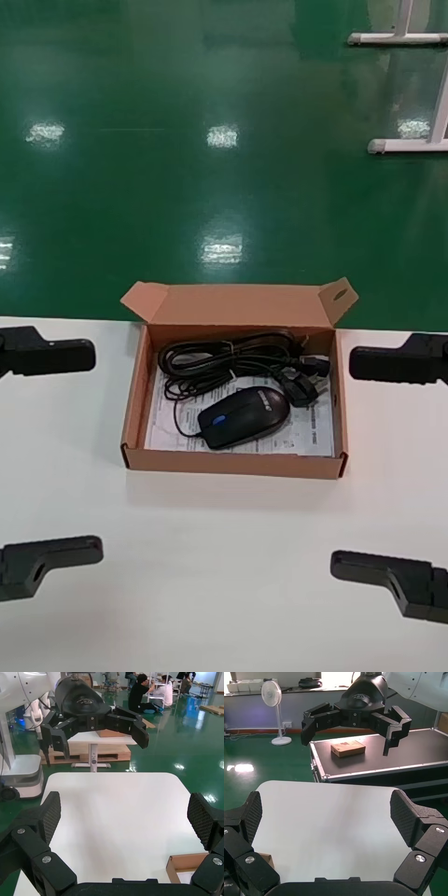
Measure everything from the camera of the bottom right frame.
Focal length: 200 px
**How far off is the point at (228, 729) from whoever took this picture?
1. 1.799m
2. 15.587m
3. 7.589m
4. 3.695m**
4

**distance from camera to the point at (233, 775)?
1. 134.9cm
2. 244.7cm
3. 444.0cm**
2

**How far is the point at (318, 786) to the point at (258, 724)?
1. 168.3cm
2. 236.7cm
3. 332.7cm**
3

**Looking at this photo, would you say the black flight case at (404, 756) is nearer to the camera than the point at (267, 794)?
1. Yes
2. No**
2

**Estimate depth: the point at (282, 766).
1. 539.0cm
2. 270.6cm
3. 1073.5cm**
2

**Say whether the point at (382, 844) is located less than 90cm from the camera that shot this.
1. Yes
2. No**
1

